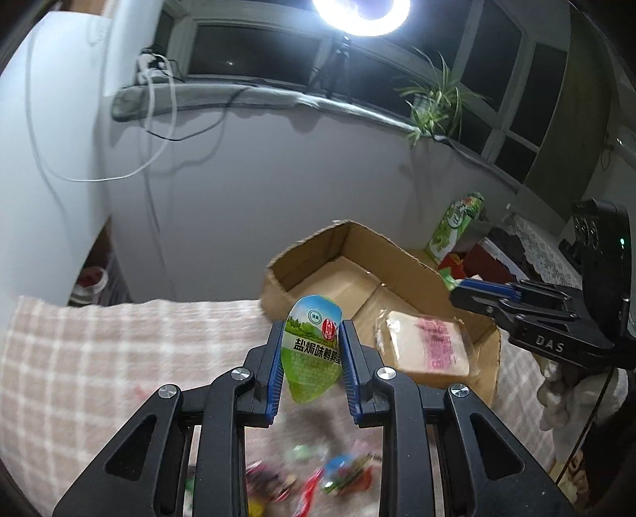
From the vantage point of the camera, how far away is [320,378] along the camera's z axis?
0.102 meters

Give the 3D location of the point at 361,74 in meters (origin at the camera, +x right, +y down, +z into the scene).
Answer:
(0.259, -1.041, 1.022)

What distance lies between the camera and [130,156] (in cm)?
40.7

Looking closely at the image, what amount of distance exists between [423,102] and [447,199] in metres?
0.373

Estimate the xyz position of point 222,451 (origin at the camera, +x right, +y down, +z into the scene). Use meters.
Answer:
(-0.022, 0.046, 0.044)

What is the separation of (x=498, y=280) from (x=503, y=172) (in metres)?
1.607

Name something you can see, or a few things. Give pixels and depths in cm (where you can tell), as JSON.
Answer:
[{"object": "checked cloth", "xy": [99, 349]}, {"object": "open brown cardboard box", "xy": [396, 255], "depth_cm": 31.0}, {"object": "dark window", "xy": [254, 52]}, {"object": "green egg-shaped snack pouch", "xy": [311, 349], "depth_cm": 9.9}, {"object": "ring light", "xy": [357, 19]}]

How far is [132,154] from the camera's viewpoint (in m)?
0.407

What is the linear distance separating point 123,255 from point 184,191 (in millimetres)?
297

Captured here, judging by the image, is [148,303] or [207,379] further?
[148,303]

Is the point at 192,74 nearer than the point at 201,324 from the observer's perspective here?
No

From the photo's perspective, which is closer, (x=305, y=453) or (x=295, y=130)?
(x=305, y=453)

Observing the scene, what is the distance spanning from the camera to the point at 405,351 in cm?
21.6

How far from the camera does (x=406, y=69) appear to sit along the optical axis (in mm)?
1009

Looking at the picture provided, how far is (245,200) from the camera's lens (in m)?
0.588

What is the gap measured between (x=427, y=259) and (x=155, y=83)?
1.041m

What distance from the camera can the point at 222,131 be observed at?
0.455 m

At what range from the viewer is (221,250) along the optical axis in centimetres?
66.9
